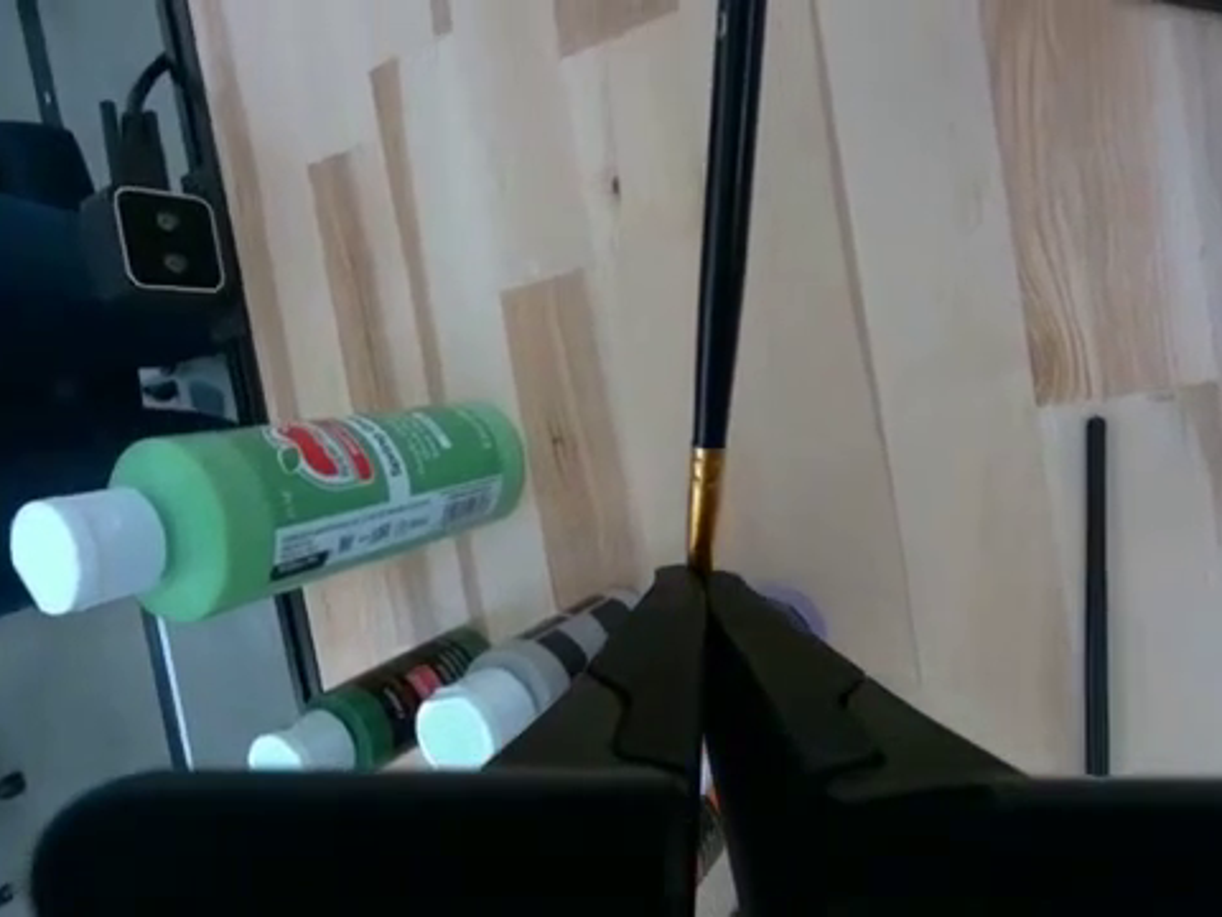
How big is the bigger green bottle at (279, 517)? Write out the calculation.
Physical size ≈ 16.1 cm
Edges: (11, 548), (519, 490)
Size in pixels = √((519 − 11)² + (548 − 490)²) = 511 px
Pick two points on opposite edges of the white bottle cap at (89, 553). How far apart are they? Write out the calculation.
Physical size ≈ 2.6 cm
Edges: (80, 496), (98, 604)
Size in pixels = √((98 − 80)² + (604 − 496)²) = 109 px
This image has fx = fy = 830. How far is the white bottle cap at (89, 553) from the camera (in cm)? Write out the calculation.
Depth = focal length × physical size / size in pixels = 830 × 2.6 / 109 = 19.8 cm
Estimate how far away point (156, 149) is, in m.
0.36
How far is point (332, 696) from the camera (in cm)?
28.4
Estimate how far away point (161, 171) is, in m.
0.36
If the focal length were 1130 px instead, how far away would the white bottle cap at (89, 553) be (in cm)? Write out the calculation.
Depth = focal length × physical size / size in pixels = 1130 × 2.6 / 109 = 27.0 cm
